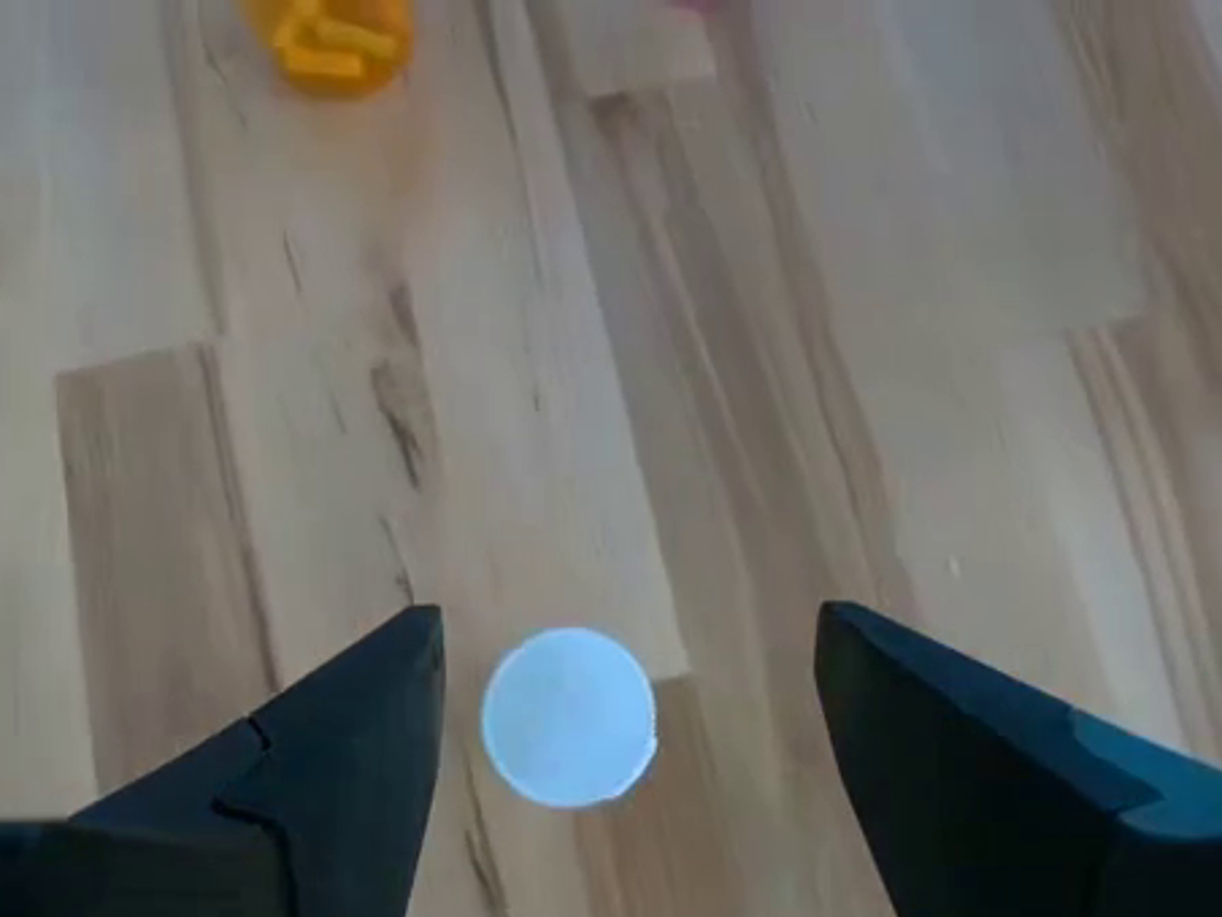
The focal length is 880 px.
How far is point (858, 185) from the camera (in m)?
0.21
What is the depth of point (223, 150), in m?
0.22
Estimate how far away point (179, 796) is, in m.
0.06
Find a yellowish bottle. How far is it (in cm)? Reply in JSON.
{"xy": [336, 41], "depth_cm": 21.6}
